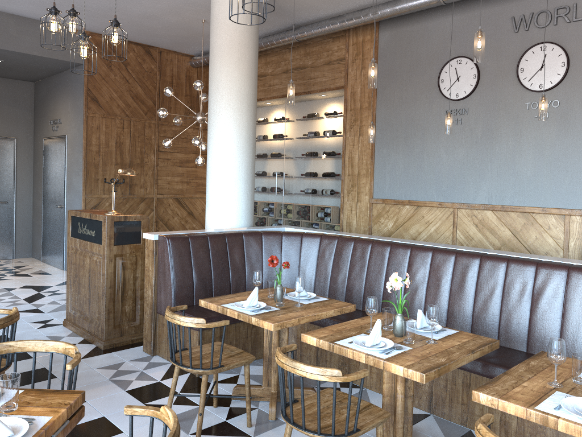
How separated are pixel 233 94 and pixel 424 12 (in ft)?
9.71

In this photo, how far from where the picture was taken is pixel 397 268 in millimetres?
4497

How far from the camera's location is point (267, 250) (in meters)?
5.27

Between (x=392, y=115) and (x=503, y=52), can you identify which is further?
(x=392, y=115)

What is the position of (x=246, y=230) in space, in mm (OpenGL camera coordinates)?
(-485, -360, -5479)

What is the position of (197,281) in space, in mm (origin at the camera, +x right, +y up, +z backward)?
(-882, -800, -4751)

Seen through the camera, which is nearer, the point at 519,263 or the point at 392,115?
the point at 519,263

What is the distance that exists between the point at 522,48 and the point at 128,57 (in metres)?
6.34

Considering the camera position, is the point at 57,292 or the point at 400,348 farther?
the point at 57,292

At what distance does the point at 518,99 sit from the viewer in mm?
5940

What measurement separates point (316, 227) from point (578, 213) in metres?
3.96

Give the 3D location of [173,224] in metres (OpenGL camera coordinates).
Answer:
(-2.24, -0.52, -9.61)

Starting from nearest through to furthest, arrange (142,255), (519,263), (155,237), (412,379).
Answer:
(412,379) → (519,263) → (155,237) → (142,255)

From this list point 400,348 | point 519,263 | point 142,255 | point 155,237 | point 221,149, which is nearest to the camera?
point 400,348

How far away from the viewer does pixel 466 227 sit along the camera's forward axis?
20.9 feet

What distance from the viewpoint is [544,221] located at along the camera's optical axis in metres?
5.72

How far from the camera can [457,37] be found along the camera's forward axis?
6.49 metres

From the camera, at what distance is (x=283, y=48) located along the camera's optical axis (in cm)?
882

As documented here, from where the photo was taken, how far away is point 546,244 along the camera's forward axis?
5.70 metres

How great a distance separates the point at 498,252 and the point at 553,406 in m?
2.17

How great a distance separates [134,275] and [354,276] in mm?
2226

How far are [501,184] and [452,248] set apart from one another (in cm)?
219

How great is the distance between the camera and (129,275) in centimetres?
507
